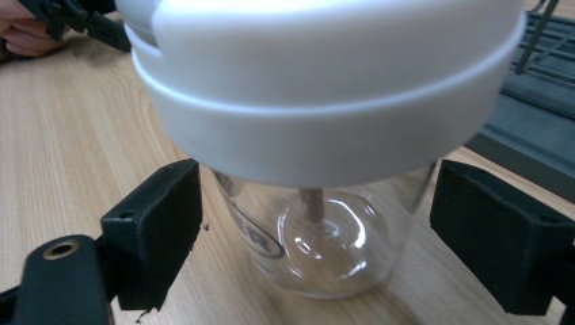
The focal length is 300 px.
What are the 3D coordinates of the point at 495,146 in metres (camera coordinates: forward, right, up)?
(0.155, 0.110, 0.008)

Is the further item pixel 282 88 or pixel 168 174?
pixel 168 174

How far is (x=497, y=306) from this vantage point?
11.2cm

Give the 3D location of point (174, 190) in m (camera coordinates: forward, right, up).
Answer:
(0.074, -0.028, -0.007)

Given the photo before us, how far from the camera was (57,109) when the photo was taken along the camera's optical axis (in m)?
0.250

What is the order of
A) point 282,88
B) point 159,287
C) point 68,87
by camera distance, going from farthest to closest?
point 68,87
point 159,287
point 282,88

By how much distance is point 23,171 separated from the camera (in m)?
0.198

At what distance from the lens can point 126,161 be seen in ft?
0.634

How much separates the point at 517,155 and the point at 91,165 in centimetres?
25.0

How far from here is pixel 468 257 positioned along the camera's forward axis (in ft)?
0.257

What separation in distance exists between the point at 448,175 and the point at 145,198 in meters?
0.080

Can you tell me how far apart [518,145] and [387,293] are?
10.2 cm

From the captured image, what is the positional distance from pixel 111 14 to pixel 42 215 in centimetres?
32.8

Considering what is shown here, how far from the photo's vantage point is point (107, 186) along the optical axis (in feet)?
0.589

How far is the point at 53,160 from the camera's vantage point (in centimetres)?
20.2

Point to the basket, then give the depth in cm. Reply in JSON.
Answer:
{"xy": [536, 102], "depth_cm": 15.4}

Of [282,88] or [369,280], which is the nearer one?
[282,88]

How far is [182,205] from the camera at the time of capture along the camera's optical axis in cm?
7.8

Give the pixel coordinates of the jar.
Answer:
[326,122]
